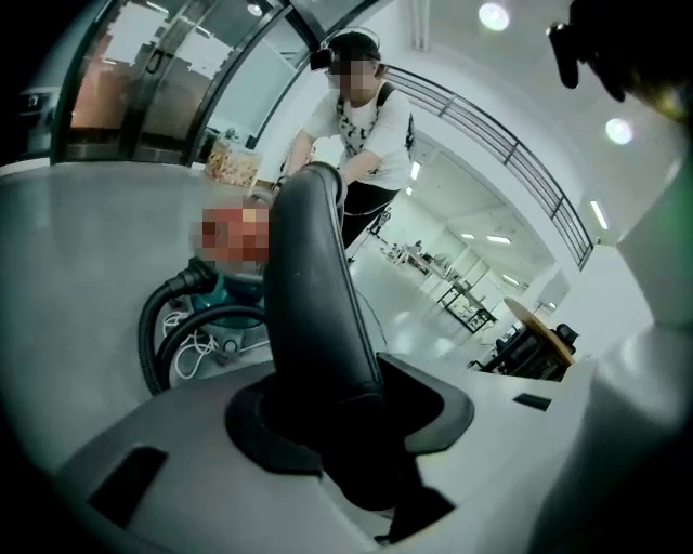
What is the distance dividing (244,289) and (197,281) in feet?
0.399

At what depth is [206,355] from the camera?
0.413 meters

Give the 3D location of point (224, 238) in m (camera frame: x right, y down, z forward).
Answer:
(-0.283, -0.082, 0.324)

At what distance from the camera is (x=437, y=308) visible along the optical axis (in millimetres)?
2715

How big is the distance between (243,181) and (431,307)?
139.37 inches

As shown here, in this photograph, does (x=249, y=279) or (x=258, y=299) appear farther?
(x=258, y=299)

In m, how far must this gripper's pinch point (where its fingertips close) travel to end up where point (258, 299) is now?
0.439

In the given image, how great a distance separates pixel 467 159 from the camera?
217.4 cm

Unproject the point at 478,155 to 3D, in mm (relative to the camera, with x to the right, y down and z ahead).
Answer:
(2364, -2148, 2085)

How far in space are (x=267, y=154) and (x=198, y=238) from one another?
2770 mm

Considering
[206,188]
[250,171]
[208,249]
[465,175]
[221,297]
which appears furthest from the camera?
[465,175]

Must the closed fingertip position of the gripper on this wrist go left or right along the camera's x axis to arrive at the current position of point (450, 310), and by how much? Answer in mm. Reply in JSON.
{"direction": "right", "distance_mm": 2218}

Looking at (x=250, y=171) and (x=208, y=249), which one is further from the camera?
(x=250, y=171)

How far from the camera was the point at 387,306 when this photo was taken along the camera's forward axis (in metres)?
1.562

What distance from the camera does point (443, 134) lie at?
2180 millimetres

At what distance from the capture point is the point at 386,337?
112.5cm

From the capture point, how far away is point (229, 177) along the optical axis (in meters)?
1.727

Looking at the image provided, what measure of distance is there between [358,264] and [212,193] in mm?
1895

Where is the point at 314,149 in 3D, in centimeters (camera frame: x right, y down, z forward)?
(-66.8, -256.4, 287.1)

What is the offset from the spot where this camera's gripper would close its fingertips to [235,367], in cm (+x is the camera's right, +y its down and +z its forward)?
(-38.9, 26.7, 34.2)

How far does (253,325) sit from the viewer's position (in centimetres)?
51.6

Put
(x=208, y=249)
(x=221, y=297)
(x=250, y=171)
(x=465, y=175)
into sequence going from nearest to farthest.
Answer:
(x=208, y=249)
(x=221, y=297)
(x=250, y=171)
(x=465, y=175)

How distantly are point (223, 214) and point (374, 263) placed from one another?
2.409 meters

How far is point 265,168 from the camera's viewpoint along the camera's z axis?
232.5 cm

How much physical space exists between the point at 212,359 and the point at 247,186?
257.9cm

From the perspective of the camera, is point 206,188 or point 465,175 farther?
point 465,175

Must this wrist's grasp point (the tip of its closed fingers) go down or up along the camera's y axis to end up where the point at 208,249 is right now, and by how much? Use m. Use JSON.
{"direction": "up", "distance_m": 0.112}
